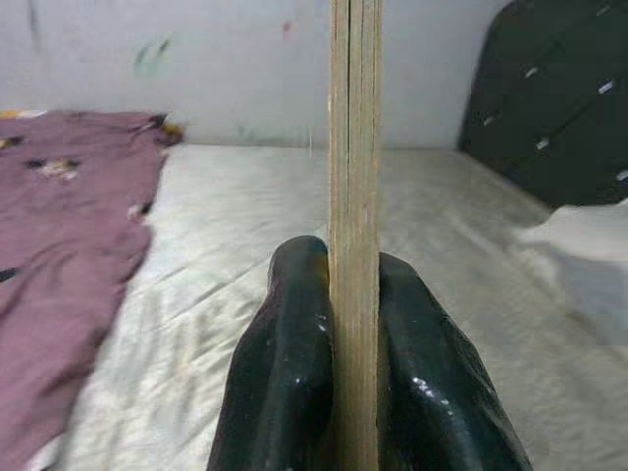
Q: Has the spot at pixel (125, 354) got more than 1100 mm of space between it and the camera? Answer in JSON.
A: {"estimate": false}
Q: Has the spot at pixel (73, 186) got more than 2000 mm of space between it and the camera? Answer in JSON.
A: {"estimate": false}
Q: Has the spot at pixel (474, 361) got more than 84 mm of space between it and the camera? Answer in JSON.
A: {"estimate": false}
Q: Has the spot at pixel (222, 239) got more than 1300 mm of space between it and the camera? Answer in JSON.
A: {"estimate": false}
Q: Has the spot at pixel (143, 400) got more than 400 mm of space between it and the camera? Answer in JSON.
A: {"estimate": true}
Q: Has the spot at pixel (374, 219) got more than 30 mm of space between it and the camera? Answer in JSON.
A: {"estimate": true}
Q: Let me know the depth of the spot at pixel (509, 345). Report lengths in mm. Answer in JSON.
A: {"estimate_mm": 668}
